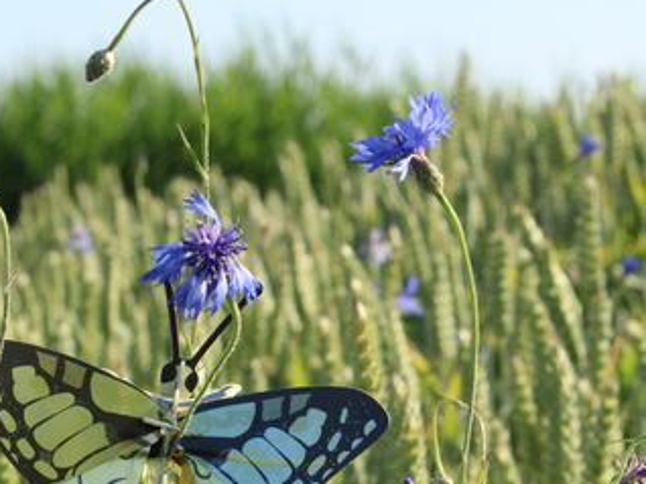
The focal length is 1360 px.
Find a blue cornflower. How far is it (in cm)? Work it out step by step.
Pixel: (204, 263)
Edge pixels: (191, 192), (214, 314)
Apparent size = sqrt((214 - 191)^2 + (314 - 192)^2) = 124 px
Actual size: about 3.9 cm
Depth = focal length * actual size / apparent size = 1360 * 3.9 / 124 = 42.8 cm
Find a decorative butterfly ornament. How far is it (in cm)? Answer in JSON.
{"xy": [137, 432], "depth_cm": 45.5}
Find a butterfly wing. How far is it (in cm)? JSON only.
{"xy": [51, 409], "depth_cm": 45.3}
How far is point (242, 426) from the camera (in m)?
0.449
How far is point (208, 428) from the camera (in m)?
0.453
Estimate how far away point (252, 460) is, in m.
0.449
